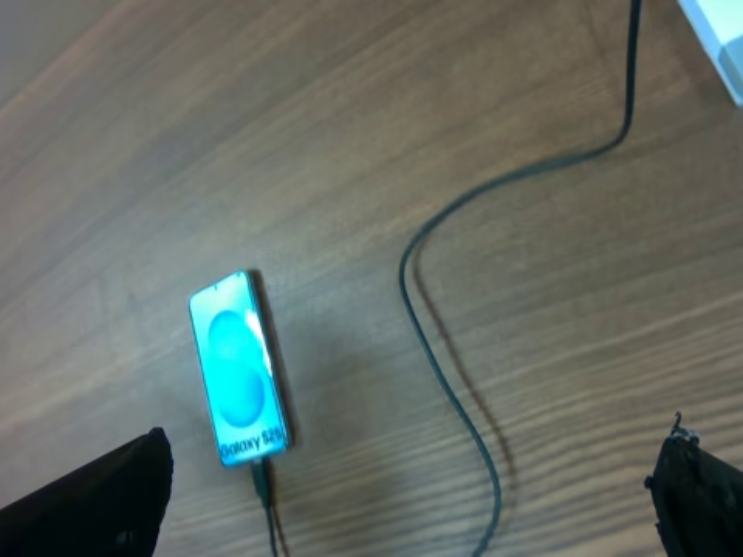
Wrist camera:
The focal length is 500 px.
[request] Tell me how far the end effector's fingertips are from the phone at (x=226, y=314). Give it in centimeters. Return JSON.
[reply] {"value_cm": 34.5}
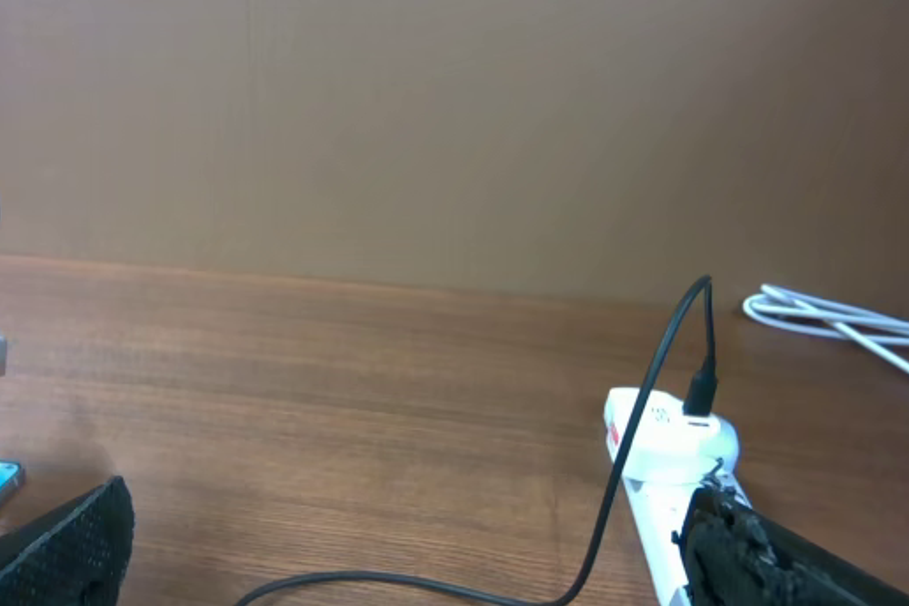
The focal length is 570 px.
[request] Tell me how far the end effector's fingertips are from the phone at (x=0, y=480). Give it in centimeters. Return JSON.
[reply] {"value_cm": 34.5}
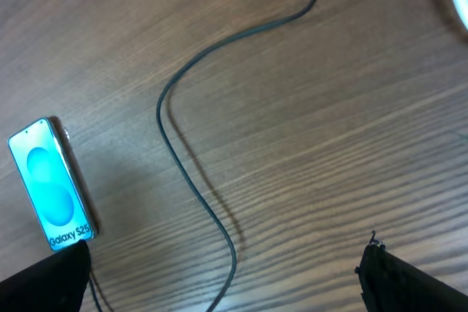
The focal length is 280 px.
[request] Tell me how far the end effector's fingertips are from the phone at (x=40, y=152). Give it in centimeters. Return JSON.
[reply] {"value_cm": 30.6}
